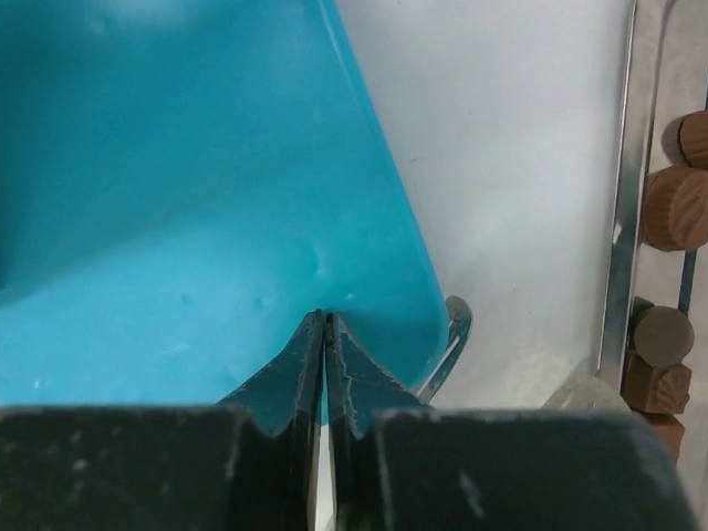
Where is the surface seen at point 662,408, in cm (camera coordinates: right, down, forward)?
(13.4, 6.2, 21.4)

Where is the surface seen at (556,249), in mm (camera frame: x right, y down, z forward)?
(89, -7, 215)

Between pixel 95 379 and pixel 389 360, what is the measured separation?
94mm

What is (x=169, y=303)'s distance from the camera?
14.6 centimetres

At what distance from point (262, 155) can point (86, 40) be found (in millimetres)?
60

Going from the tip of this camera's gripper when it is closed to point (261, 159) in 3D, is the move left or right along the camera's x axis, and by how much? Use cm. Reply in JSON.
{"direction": "left", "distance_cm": 1.8}

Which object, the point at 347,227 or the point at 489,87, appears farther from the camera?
the point at 489,87

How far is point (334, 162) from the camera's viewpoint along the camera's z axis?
146 mm

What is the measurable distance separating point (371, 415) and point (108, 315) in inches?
4.21

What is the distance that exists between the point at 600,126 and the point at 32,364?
9.16 inches

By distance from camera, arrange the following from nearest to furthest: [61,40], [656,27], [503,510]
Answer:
1. [503,510]
2. [61,40]
3. [656,27]

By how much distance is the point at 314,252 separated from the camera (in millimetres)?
149

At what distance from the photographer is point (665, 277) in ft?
0.72

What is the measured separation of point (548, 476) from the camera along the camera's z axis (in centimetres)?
3.2

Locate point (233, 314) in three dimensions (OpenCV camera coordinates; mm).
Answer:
(-38, 15, 148)

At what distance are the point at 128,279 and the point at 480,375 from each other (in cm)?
15.6

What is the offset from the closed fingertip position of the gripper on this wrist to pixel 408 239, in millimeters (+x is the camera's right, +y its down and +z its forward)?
(27, -25, 3)

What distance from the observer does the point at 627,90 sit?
0.657 feet

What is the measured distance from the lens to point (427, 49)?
0.20 metres

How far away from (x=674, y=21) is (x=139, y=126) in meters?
0.21

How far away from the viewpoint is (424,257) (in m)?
0.15

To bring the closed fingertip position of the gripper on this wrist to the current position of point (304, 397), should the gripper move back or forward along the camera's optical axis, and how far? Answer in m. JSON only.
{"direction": "back", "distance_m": 0.066}

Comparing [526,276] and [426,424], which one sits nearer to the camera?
[426,424]

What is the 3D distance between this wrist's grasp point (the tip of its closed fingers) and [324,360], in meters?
0.04

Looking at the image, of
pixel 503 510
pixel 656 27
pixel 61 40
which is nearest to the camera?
pixel 503 510

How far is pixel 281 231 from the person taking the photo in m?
0.15
